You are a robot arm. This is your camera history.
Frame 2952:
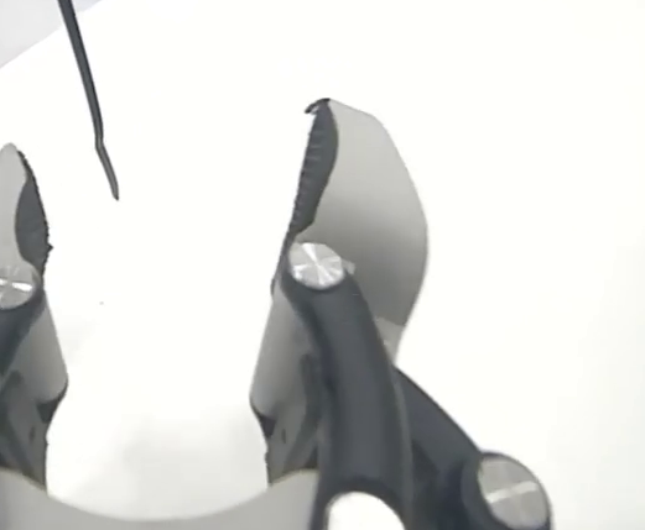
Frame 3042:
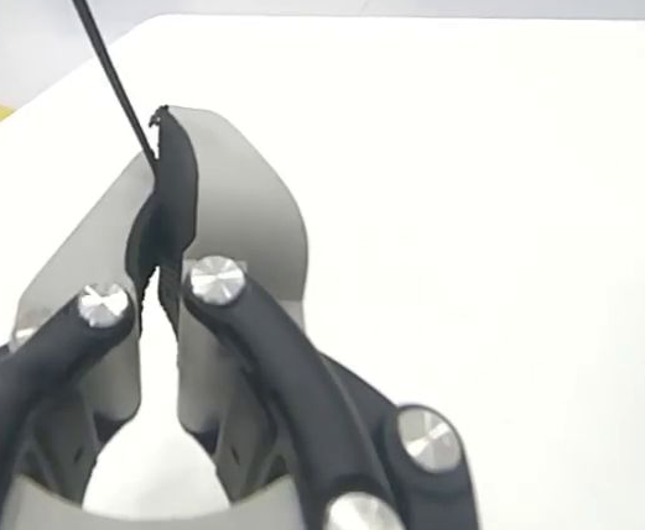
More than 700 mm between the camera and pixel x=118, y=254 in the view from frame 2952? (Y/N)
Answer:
N
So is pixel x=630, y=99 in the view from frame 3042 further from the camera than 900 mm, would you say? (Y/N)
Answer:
N
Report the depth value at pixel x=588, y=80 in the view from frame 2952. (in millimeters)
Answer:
About 353 mm
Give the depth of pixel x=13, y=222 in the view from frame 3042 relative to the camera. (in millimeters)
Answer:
About 392 mm
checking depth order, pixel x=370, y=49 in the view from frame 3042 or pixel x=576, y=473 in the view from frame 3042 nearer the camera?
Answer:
Pixel x=576, y=473 in the view from frame 3042
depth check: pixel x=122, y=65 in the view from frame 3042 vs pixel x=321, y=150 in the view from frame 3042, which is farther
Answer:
Pixel x=122, y=65 in the view from frame 3042
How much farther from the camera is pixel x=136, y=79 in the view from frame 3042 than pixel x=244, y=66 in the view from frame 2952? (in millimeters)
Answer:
93 mm
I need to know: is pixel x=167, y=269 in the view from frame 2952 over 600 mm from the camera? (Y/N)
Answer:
N
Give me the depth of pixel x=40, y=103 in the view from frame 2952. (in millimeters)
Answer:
About 429 mm
